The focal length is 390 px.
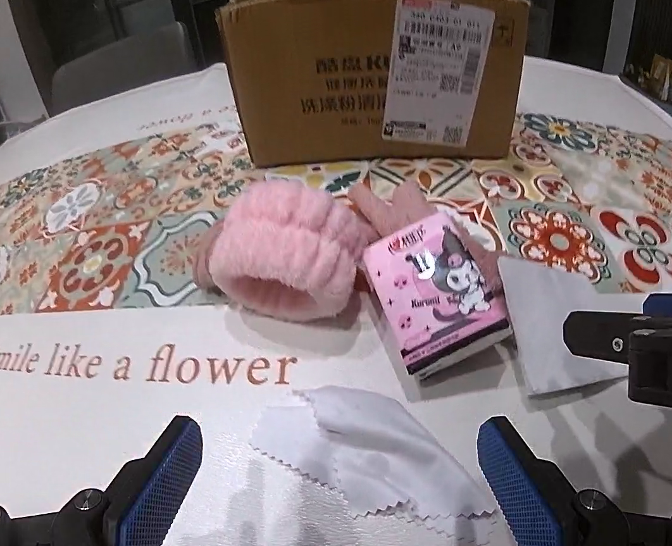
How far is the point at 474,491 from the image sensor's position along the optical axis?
14.3 centimetres

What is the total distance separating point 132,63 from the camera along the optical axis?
2.159 feet

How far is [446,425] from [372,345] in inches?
2.30

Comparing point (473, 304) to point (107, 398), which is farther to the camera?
point (107, 398)

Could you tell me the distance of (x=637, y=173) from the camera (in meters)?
0.317

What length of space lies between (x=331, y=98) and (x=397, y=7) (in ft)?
0.297

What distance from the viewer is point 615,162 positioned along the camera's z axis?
0.330m

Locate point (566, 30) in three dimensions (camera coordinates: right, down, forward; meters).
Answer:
(1.894, -2.117, 2.382)

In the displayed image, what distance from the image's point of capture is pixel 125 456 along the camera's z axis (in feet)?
0.546

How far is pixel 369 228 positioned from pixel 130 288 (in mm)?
172

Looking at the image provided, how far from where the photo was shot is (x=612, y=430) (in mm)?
152

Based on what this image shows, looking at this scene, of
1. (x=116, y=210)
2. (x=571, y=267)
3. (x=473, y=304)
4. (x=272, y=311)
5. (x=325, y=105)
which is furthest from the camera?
(x=116, y=210)

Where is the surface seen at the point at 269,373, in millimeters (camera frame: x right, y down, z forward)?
(-35, 52, 196)

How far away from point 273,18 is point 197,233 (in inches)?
6.81

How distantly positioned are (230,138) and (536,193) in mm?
310

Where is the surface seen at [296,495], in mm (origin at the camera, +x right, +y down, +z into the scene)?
(-18, 98, 151)

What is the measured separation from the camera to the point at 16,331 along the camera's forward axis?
0.772ft

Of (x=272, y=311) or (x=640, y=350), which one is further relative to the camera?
(x=272, y=311)

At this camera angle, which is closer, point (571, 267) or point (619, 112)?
point (571, 267)

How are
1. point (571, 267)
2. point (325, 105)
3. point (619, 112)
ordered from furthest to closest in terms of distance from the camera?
point (619, 112) > point (325, 105) > point (571, 267)

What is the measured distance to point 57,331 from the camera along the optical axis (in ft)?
0.757

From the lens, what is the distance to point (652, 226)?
0.843 ft

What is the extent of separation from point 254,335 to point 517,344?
143 mm
